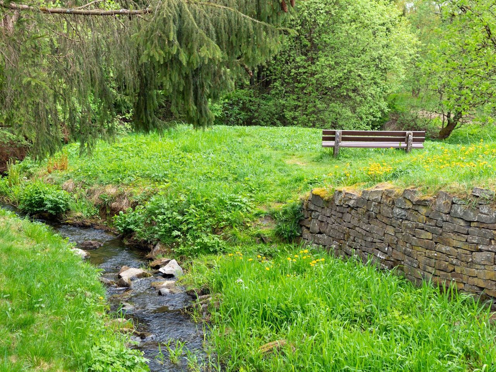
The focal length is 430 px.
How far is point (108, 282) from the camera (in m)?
7.64
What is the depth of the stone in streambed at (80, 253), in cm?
878.1
